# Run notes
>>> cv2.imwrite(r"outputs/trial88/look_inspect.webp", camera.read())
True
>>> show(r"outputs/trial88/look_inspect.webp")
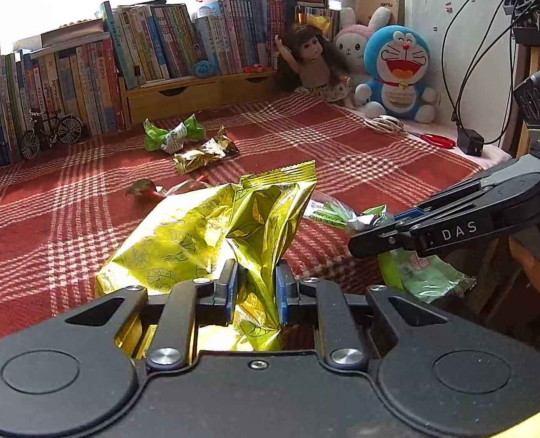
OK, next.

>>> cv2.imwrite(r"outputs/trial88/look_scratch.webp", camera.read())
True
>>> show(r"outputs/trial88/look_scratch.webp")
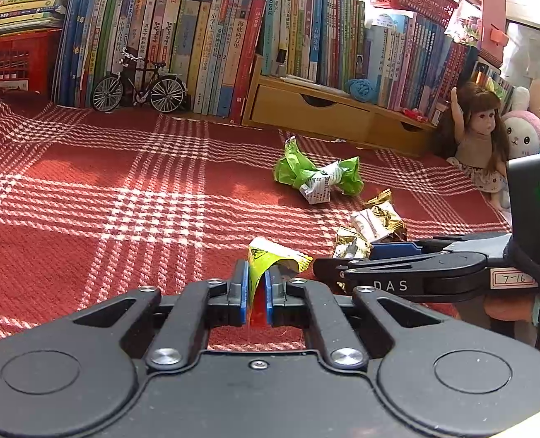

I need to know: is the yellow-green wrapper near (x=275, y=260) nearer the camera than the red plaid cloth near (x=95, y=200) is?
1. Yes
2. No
1
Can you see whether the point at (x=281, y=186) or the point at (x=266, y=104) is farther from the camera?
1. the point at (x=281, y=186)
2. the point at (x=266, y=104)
2
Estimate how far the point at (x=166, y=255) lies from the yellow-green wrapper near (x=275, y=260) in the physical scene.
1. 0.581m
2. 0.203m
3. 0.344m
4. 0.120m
4
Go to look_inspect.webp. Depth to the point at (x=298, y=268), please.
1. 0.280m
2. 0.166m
1
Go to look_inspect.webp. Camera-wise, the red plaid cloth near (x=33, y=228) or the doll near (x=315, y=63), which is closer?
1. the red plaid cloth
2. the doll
1
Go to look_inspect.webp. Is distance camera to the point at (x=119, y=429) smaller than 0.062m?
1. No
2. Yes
2
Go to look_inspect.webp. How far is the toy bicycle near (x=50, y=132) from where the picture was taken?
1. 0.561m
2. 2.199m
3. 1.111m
1
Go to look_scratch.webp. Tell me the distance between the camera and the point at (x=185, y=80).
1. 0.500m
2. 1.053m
1
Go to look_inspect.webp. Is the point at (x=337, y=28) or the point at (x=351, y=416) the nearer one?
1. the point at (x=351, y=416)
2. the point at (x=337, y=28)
1
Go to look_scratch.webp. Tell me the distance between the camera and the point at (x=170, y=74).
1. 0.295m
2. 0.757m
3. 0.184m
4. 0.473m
4
